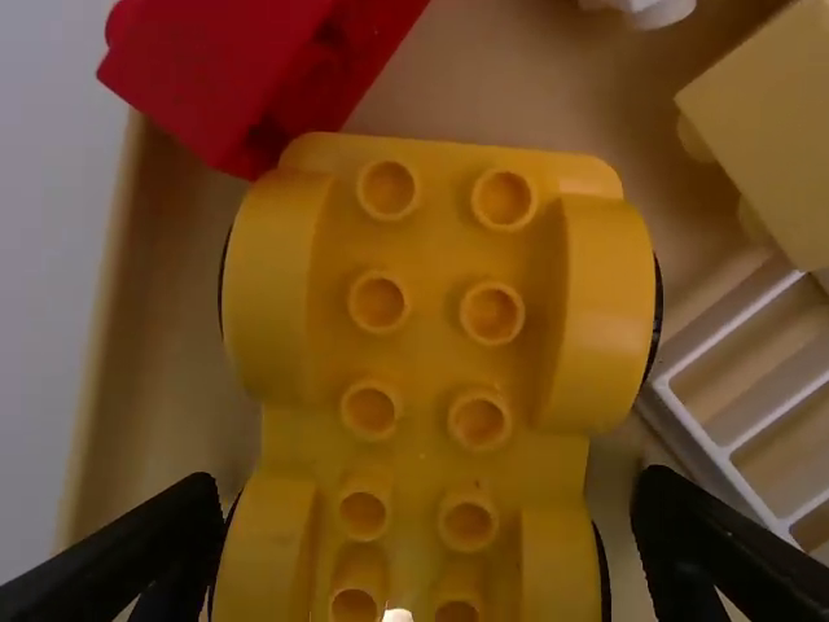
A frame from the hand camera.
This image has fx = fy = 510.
Where does the red block at (240,77) sit relative to the end effector, in its frame, along all three axes (inches)? Tell me briefly.
Approximately 0.9 in left, 2.8 in up and 0.0 in back.

Compute the left/right, up/down and forward/back components of the move to the yellow block at (438,303), in the hand frame. Report lengths in inches. Answer in a sentence.
Go 0.1 in right, 1.7 in up and 0.2 in back.

